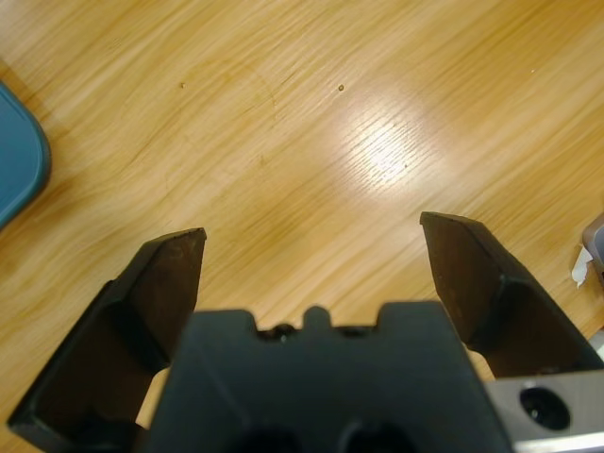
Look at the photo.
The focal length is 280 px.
1. Determine whether the surface at (4,248) or the surface at (569,54) is closer to the camera. Answer in JSON.
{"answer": "surface at (4,248)"}
2. Find the depth of the surface at (231,66). In mm, please. Answer in JSON.
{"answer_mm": 171}
3. How far away from the viewer does the surface at (263,164) sit? In mm, please. Answer in JSON.
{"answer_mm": 187}
4. Where along the depth axis is the surface at (164,65), counting from the camera? In mm, please. Answer in JSON.
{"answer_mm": 165}
5. Please report the distance between the lens and the surface at (339,21). In mm, please. Answer in JSON.
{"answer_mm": 175}
6. How far away does the surface at (233,155) sit from the point where this was shot? In mm, please. Answer in JSON.
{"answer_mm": 183}
